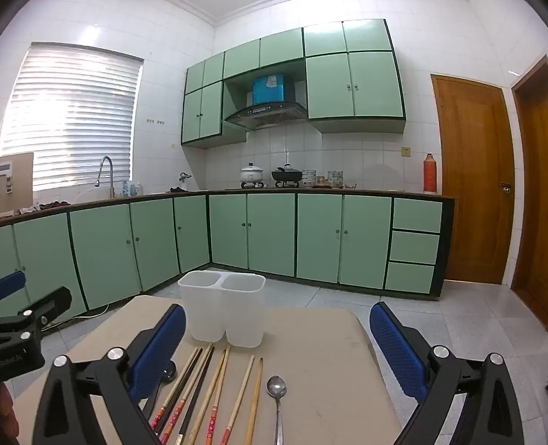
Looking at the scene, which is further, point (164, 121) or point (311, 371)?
point (164, 121)

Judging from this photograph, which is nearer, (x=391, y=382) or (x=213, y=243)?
(x=391, y=382)

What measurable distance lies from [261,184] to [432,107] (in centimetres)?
188.5

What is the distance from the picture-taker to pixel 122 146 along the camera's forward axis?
1.766 metres

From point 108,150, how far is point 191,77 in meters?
1.357

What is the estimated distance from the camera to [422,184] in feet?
5.711

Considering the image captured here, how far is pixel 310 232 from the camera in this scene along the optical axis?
174.9 centimetres

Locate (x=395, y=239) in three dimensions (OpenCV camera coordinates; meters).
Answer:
(0.852, 0.109, 1.443)

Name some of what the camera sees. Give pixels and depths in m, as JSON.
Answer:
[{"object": "white two-compartment utensil holder", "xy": [224, 311], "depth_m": 0.360}, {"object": "tiled kitchen floor", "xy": [464, 321], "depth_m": 1.017}, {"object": "beige table", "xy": [322, 358], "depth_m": 0.331}, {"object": "metal spoon", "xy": [278, 406], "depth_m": 0.230}]

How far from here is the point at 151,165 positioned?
210.4 cm

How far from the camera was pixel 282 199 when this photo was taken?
1.818 metres

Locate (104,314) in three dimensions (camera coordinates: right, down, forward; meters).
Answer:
(-1.197, 0.616, 1.178)

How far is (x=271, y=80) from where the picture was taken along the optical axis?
6.450 feet

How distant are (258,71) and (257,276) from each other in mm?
2173

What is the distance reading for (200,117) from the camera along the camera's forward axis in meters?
2.240

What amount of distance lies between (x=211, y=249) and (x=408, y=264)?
1.812 metres

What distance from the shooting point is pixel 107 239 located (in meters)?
1.254

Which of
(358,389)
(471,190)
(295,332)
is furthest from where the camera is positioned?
(471,190)
